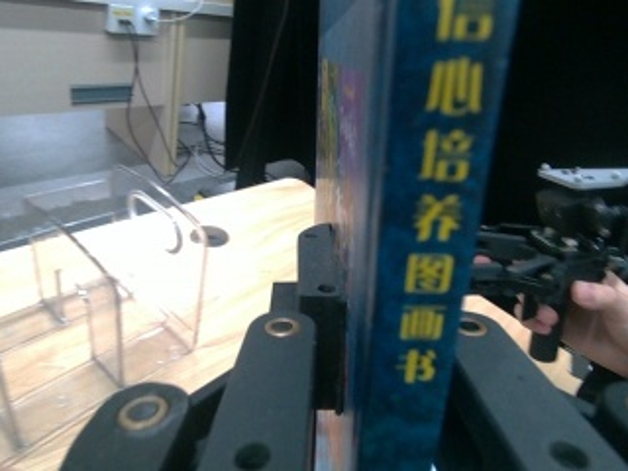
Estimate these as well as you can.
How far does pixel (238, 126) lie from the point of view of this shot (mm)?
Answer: 1649
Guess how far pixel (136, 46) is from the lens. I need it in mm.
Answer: 1458
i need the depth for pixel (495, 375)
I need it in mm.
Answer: 64
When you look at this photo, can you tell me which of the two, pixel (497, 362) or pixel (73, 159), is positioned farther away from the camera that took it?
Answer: pixel (73, 159)
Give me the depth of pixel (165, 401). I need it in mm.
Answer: 60
